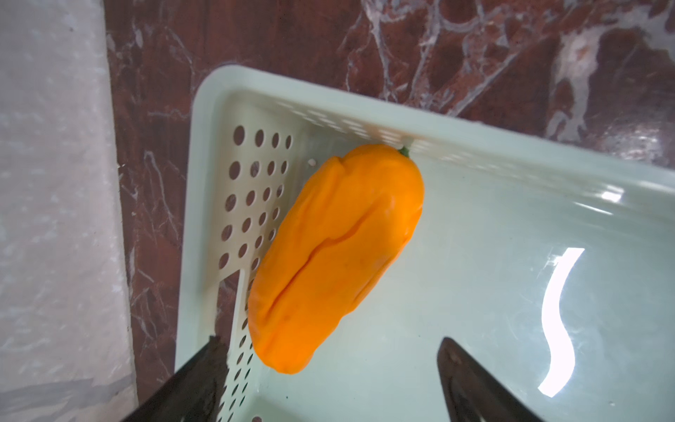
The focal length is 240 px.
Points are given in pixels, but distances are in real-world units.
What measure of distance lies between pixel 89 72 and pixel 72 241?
151 millimetres

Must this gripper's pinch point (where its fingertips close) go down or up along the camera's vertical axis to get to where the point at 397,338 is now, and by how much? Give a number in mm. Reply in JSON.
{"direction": "down", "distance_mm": 35}

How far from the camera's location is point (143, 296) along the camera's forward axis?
249mm

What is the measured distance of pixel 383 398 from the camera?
186 millimetres

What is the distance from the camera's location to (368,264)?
115 millimetres

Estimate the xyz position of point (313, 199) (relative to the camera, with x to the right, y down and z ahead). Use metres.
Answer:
(-0.008, -0.006, 0.113)

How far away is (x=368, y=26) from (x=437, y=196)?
10.5 centimetres

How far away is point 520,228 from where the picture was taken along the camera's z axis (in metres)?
0.139

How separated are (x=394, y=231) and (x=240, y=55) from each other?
6.24 inches

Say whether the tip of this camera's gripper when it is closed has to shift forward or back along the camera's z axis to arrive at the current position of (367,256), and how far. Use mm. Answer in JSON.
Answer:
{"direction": "forward", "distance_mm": 19}

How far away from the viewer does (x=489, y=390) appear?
0.219 ft

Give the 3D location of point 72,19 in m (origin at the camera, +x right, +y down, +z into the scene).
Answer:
(-0.221, -0.155, 0.203)

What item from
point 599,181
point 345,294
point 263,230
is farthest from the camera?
point 263,230

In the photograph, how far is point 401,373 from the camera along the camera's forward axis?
17.8 centimetres

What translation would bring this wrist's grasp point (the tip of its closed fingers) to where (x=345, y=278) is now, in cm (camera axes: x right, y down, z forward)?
(0.7, -1.9, 2.4)

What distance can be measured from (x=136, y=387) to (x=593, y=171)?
0.449 m

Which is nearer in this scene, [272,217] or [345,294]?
[345,294]

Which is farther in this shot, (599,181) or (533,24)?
(533,24)

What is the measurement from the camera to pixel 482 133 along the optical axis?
0.069 meters

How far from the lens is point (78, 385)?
0.260 meters

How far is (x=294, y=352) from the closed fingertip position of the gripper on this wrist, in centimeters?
5.3

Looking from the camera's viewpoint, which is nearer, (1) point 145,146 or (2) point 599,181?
(2) point 599,181

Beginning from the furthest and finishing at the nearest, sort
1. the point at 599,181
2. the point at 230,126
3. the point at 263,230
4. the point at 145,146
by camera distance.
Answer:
1. the point at 145,146
2. the point at 263,230
3. the point at 230,126
4. the point at 599,181

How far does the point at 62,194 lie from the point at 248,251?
21.8cm

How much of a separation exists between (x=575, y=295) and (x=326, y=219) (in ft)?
0.504

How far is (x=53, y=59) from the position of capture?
0.198 meters

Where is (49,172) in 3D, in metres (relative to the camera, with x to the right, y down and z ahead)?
(-0.247, -0.033, 0.208)
